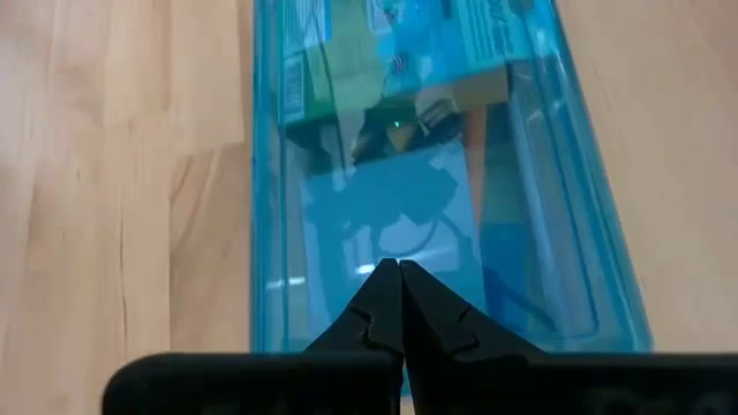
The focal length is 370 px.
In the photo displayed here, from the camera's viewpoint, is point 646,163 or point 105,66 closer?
point 646,163

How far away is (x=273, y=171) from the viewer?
0.640 feet

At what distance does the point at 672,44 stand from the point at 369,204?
0.537 feet

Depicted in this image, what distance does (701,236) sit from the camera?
15.2 centimetres

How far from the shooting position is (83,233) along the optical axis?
0.208m

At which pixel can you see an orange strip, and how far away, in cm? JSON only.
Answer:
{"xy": [476, 152], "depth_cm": 17.6}

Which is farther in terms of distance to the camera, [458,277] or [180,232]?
[180,232]

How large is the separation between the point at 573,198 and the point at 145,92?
0.803 feet

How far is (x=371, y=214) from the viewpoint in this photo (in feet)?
0.580

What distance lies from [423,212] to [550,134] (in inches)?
2.75

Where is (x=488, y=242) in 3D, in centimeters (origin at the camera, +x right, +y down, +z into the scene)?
(5.4, 1.4, 16.4)

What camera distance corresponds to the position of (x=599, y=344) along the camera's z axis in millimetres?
146

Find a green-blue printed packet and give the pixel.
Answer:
(462, 28)

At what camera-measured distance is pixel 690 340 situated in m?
0.143

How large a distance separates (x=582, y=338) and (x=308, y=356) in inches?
5.88

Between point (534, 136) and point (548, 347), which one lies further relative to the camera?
point (534, 136)

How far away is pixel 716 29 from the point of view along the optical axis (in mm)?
174

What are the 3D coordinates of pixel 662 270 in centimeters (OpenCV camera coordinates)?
(12.2, 2.5, 15.2)

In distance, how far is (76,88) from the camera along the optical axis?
24.0 centimetres
